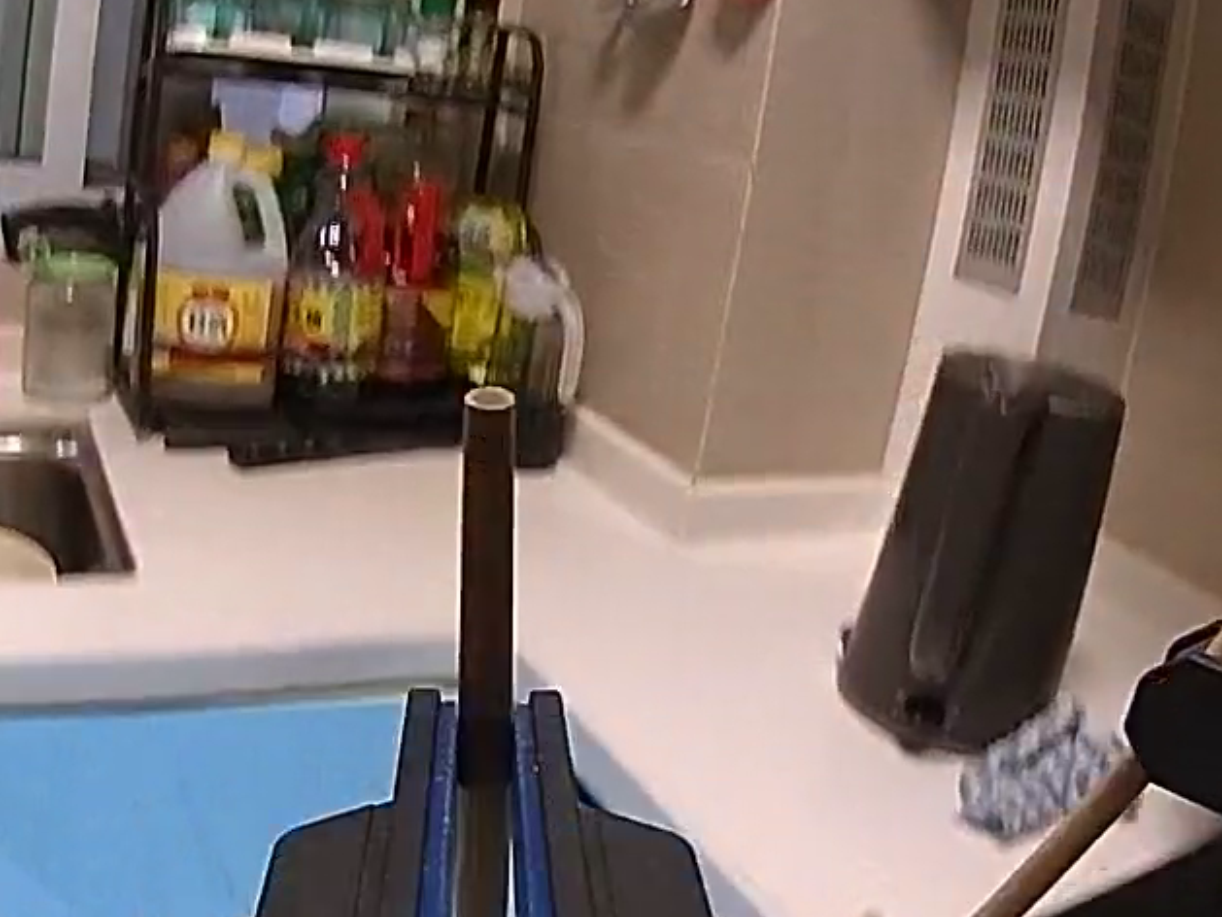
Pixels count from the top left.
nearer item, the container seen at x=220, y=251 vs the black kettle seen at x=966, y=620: black kettle
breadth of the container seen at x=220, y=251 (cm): 12
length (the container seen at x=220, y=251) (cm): 26
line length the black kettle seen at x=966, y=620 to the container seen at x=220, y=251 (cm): 73
